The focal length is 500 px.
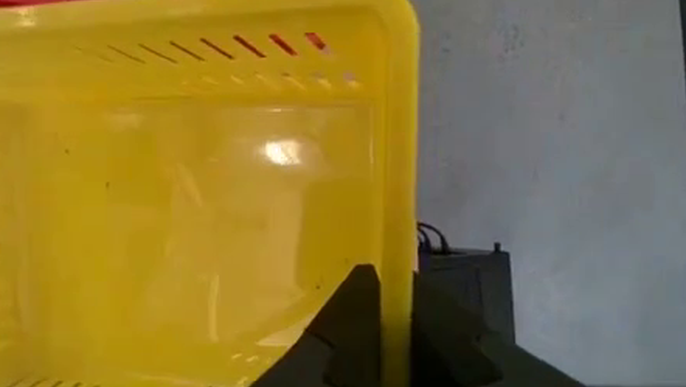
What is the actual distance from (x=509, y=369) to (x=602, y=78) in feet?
5.058

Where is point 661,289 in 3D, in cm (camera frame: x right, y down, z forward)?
(88.7, 26.8, 140.4)

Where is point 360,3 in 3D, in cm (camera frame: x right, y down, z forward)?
(0.3, -3.0, 8.0)

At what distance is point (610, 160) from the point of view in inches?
54.60

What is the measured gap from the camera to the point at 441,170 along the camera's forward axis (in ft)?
4.135

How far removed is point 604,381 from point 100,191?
1490 millimetres

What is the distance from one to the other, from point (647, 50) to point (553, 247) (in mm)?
640

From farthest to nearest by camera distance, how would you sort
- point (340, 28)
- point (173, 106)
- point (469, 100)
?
point (469, 100), point (173, 106), point (340, 28)

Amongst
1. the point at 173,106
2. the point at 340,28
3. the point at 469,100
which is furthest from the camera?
the point at 469,100

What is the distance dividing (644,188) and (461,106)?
1.934 ft

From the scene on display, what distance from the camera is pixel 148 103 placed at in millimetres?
164

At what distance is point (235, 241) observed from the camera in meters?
0.166

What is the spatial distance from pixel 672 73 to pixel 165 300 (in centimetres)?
167.9

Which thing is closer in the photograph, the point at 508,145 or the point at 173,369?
the point at 173,369

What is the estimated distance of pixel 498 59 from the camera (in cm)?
132.4

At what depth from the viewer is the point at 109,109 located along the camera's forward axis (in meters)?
0.167

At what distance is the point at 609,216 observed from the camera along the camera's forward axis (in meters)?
1.373

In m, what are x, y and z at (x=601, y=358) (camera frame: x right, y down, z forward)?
(0.689, 0.440, 1.338)

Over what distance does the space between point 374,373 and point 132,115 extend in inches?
5.34

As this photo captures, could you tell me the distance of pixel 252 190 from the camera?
163mm

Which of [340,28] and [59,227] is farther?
[59,227]

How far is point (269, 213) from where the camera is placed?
16.3 cm

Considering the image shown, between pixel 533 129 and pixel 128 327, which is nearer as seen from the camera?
pixel 128 327
